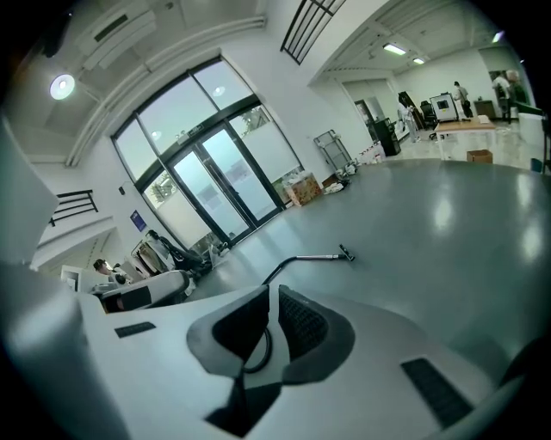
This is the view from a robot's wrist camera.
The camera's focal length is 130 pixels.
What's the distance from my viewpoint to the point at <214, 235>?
2.84 meters.
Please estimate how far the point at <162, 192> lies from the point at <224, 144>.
1.74 meters.
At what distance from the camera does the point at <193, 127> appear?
2.10 meters.
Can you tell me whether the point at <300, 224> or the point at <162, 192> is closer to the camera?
The point at <300, 224>.
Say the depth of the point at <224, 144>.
2.42 meters.
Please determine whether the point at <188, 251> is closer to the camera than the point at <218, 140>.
Nope.
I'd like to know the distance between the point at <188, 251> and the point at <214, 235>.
0.78 meters.
